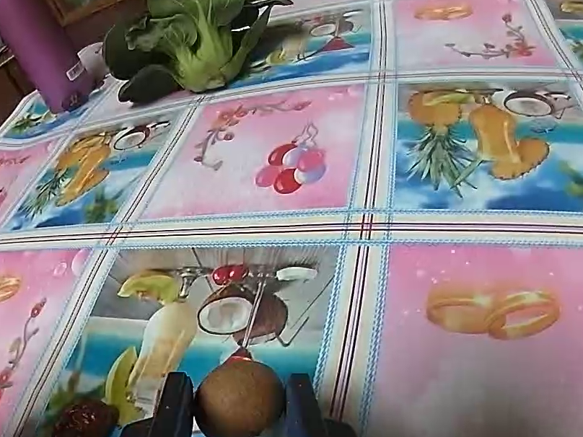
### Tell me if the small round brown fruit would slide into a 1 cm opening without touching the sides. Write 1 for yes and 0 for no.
0

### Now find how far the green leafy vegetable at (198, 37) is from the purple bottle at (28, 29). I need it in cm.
21.8

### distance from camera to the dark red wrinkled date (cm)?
16.6

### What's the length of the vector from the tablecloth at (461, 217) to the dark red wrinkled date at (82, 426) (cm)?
18.3

